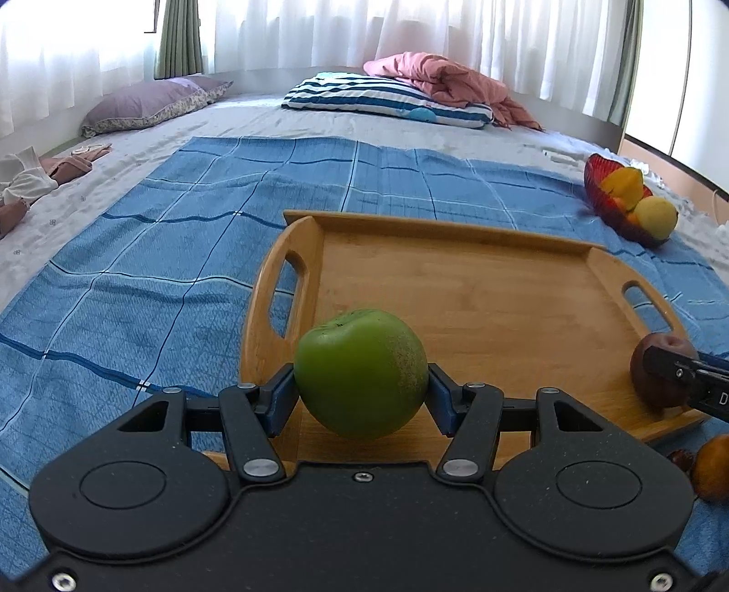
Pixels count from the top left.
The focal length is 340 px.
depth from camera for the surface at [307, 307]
0.231m

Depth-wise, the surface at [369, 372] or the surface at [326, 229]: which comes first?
the surface at [369, 372]

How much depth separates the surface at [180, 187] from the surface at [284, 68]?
0.930m

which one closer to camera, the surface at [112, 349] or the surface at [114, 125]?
the surface at [112, 349]

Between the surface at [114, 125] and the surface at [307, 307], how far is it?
1.167m

